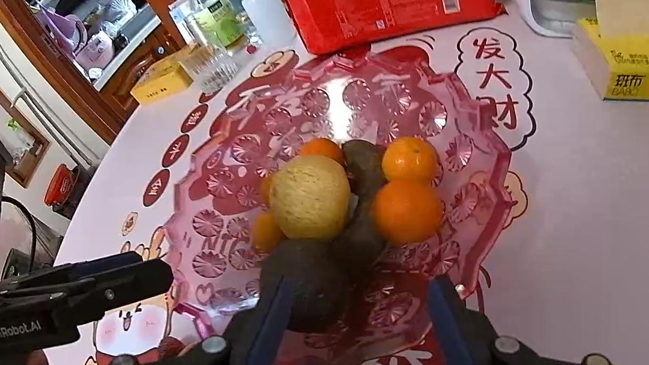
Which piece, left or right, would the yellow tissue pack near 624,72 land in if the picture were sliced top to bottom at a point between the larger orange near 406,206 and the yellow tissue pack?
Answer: right
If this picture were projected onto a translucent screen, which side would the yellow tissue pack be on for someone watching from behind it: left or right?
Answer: left
